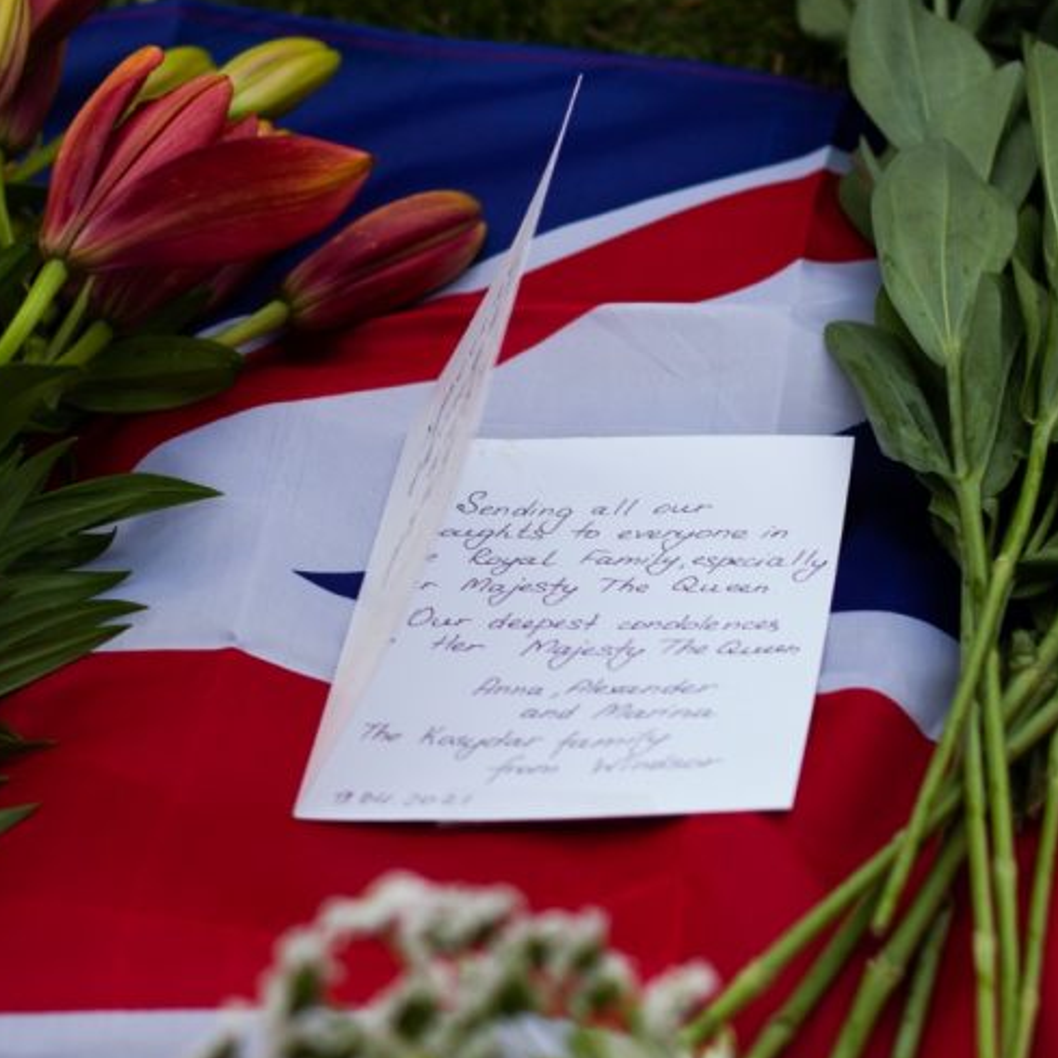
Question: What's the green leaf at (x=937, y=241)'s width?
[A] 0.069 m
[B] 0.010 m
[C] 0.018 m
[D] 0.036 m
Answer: D

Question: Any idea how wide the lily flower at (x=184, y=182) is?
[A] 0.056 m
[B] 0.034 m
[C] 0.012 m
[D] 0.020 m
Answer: A

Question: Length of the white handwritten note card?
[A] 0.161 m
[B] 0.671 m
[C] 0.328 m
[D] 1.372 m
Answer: A

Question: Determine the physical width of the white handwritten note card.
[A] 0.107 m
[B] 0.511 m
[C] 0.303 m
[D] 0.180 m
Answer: A

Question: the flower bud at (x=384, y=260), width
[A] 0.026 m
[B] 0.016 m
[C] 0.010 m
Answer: A

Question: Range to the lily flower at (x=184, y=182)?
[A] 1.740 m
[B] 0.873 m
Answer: B

